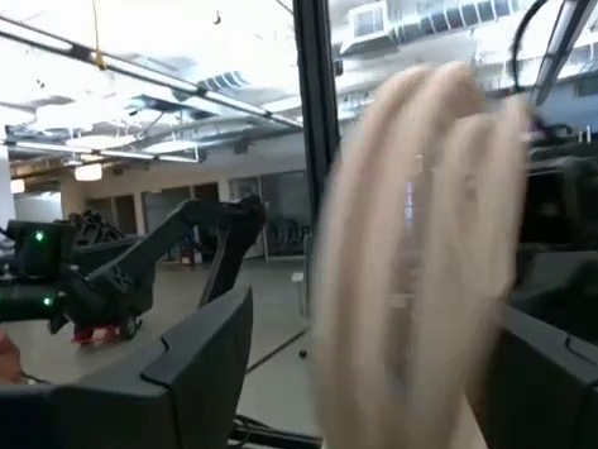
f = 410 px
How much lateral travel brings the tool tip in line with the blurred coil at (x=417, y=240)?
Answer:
10 millimetres to the right
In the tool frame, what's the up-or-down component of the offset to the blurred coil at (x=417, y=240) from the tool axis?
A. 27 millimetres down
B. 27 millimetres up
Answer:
B
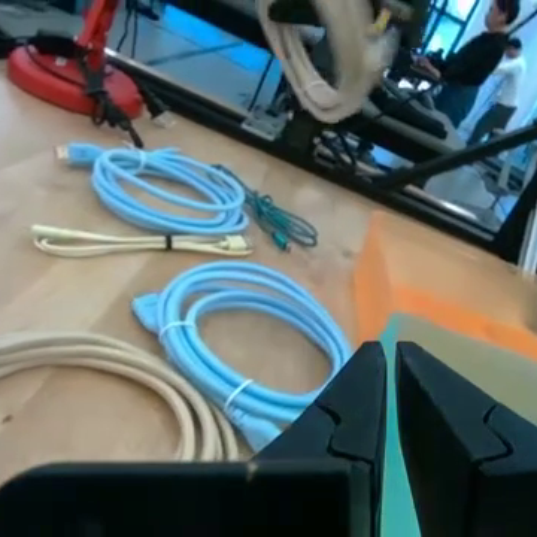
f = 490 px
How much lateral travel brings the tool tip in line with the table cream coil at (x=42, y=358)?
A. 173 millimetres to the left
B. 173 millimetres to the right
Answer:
A
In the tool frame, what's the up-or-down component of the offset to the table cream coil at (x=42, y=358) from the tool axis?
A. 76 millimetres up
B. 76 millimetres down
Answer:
B
